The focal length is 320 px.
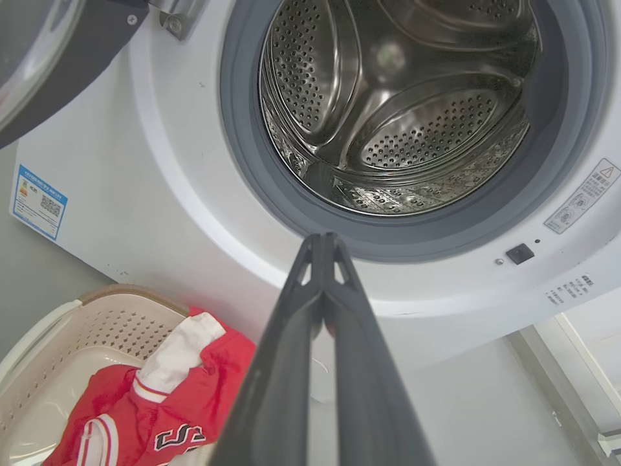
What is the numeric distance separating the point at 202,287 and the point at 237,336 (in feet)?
0.291

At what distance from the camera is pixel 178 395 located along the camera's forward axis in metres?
0.395

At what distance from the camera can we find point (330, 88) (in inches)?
25.70

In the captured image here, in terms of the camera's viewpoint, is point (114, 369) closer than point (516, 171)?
No

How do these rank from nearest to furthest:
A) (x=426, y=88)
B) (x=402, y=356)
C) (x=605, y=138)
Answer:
1. (x=605, y=138)
2. (x=402, y=356)
3. (x=426, y=88)

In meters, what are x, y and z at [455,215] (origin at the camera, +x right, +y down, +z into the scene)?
(0.174, -0.021, 0.376)

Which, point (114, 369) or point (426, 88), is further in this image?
point (426, 88)

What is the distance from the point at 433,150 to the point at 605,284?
1.481 feet

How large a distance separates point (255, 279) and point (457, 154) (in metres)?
0.538

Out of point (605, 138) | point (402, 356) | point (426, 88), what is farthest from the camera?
point (426, 88)

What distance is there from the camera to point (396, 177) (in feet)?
2.411

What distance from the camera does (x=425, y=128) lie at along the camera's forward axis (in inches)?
26.57

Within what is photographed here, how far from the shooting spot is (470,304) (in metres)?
0.391

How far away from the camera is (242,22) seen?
0.894ft

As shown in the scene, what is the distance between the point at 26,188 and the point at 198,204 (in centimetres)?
24.0

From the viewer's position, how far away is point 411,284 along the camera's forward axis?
1.345 feet

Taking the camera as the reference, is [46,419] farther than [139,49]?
Yes

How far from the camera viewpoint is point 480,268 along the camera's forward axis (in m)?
0.372

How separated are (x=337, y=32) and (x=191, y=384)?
61.9 centimetres

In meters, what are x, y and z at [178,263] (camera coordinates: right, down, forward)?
(-0.183, 0.043, 0.454)

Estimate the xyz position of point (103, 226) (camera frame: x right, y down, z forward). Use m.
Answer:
(-0.279, -0.008, 0.442)

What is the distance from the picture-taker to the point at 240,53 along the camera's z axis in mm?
290

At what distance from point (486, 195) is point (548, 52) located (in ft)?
0.498
